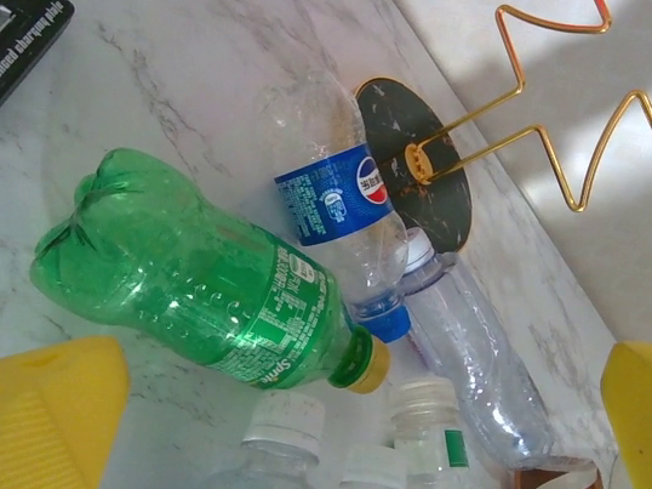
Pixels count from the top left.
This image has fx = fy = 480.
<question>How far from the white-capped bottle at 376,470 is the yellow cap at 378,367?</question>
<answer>around 4.6 cm</answer>
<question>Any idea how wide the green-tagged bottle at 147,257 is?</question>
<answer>around 5.6 cm</answer>
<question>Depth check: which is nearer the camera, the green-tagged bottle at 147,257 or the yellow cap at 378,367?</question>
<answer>the green-tagged bottle</answer>
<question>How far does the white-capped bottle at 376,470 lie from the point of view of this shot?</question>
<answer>around 22.0 cm</answer>
